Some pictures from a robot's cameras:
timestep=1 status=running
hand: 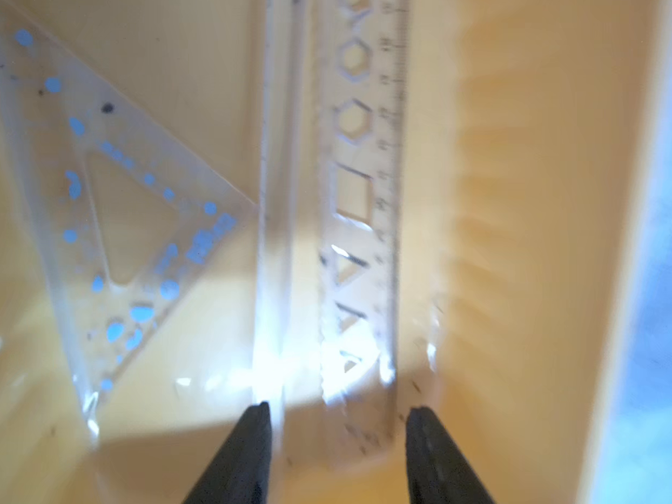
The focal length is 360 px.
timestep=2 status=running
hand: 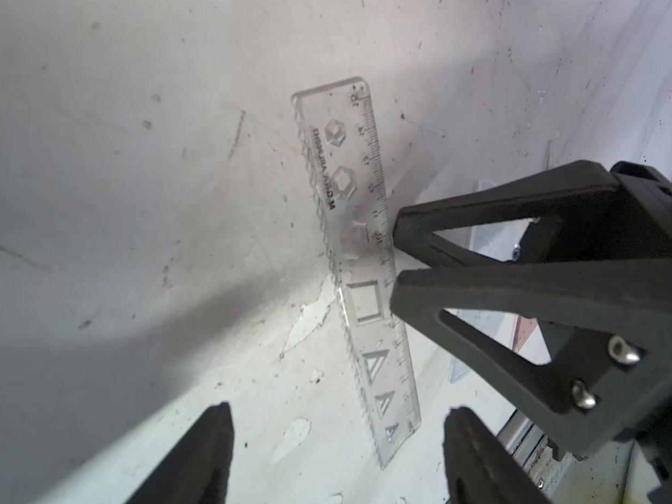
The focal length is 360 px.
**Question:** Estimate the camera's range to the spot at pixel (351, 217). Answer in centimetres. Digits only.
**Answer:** 13.4

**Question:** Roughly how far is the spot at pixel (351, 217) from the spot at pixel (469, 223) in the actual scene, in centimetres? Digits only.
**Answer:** 4.9

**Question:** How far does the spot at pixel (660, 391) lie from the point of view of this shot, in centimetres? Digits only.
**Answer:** 10.4

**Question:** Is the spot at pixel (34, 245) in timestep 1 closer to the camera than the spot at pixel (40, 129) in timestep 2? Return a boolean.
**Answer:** false

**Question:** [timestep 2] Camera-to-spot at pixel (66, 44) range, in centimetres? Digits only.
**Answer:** 7.4

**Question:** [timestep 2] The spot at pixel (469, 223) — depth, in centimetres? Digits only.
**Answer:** 14.5

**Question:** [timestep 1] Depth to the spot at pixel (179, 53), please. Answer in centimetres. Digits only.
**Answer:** 10.7

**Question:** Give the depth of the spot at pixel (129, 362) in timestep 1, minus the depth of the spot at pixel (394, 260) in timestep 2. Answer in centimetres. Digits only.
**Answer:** -2.7

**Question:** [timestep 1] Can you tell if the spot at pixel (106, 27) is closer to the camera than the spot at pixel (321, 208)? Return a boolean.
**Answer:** true

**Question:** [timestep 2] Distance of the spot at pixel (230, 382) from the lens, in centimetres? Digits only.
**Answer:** 11.8

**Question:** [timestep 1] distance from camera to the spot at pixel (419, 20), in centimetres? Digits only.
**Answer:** 12.2

